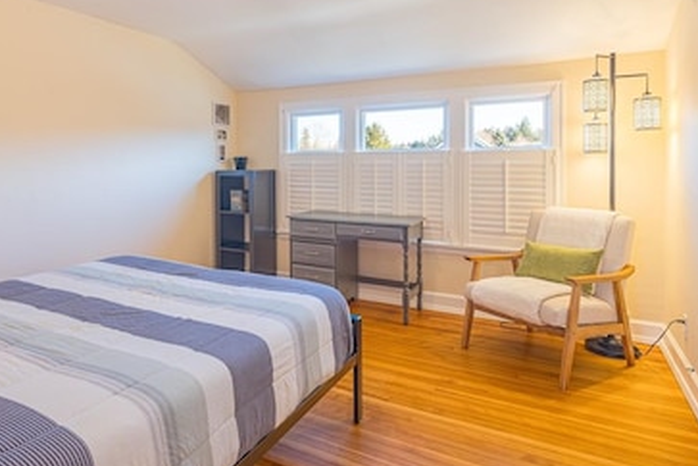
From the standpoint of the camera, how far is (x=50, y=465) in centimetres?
100

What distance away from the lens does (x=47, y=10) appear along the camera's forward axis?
2857mm

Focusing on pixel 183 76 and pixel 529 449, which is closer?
pixel 529 449

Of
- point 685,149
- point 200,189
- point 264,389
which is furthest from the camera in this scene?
point 200,189

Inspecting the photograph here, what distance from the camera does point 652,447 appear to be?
8.66ft

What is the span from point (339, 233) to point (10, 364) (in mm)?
3068

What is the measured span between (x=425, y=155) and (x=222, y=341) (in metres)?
3.15

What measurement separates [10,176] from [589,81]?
162 inches

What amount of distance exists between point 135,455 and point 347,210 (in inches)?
146

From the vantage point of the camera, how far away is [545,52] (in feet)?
12.8

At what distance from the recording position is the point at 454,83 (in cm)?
430

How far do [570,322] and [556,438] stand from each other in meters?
0.74

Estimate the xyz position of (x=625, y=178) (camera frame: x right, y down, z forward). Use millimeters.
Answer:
(1964, -456, 3988)

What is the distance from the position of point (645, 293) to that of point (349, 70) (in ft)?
9.29

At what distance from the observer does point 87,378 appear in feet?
4.39

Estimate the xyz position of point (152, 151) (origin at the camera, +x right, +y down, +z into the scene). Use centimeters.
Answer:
(-178, -74, 397)

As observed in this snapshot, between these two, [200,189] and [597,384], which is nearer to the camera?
[597,384]

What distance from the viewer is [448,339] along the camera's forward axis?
152 inches

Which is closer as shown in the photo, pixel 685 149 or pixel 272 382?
pixel 272 382

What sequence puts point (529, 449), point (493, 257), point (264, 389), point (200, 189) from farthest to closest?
point (200, 189), point (493, 257), point (529, 449), point (264, 389)

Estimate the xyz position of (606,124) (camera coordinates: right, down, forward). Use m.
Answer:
(1.83, -0.85, 3.91)

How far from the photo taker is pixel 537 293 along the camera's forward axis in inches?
131

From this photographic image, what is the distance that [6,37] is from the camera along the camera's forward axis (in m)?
2.63
